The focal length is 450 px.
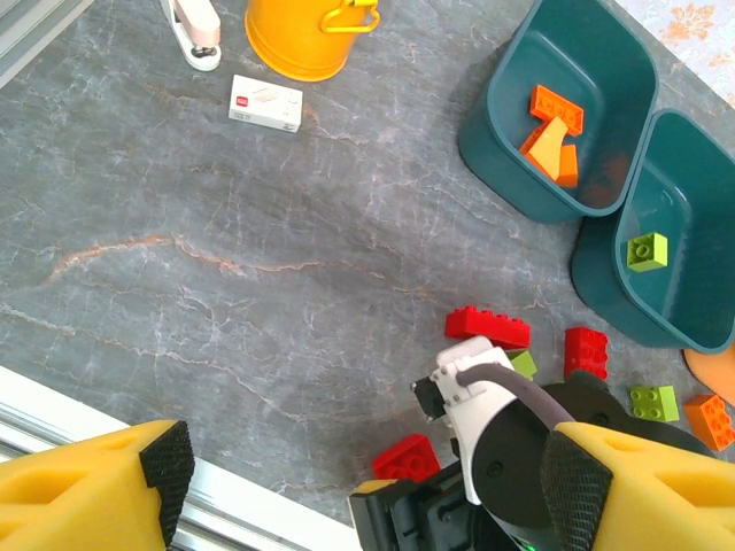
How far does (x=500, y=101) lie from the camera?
46.5cm

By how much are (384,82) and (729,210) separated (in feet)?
1.36

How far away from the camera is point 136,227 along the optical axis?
310mm

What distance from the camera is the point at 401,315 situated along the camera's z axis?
1.220 ft

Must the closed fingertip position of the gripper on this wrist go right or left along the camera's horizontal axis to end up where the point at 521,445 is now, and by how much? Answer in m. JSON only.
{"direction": "right", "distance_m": 0.055}

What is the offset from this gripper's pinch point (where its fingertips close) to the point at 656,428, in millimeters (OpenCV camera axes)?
(86, 11, 39)

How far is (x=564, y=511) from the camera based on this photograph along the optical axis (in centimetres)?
8.5

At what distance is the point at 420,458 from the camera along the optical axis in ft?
1.07

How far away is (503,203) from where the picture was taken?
0.44m

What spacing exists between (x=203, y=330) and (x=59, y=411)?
96 millimetres

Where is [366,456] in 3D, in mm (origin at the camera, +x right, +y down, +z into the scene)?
(4, 134, 335)

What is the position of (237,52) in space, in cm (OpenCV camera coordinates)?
(-10.2, -18.4, 36.8)

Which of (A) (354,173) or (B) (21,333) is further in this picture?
(A) (354,173)

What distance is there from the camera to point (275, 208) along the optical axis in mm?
351

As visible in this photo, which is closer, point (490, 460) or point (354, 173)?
point (490, 460)

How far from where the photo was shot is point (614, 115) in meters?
0.49

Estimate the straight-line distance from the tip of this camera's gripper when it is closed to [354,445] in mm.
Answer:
257

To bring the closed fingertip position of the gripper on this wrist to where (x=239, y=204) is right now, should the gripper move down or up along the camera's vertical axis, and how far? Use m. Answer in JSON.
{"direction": "up", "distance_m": 0.089}

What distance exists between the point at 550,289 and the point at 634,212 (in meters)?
0.17

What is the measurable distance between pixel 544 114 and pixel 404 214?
8.04 inches

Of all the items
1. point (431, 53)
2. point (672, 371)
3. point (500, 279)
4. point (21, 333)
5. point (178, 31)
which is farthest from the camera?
point (672, 371)

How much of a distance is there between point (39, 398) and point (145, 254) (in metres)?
0.11

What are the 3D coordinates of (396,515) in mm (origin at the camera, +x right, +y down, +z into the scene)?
(18, 125, 234)

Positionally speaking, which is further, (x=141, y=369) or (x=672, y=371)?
(x=672, y=371)

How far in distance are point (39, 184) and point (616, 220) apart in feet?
1.49

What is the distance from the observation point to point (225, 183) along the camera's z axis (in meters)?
0.34

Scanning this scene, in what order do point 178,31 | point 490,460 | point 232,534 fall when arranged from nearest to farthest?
1. point 490,460
2. point 232,534
3. point 178,31
